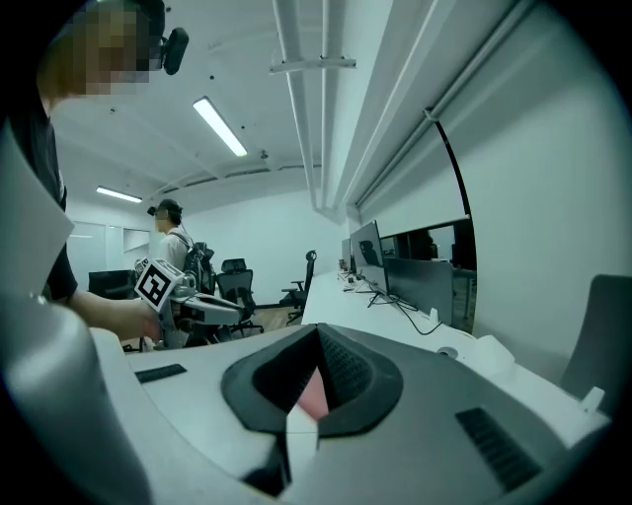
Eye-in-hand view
<question>Answer this for the image: the spot at 209,172 closer to the camera than the spot at 426,198? Answer yes or no.</question>
<answer>No</answer>
<question>Please tell me the depth of the spot at 451,273 as seen from the camera.</question>
<answer>0.40m</answer>
<question>From where the camera sits, does the spot at 280,280 lie nearer than the spot at 392,187? Answer yes or no.</question>
<answer>No</answer>
<question>For this image, determine the depth of the spot at 297,230.</question>
<answer>3.16m</answer>
<question>Between the spot at 280,280 and the spot at 393,316, how far is it?</question>
<answer>2.73m</answer>
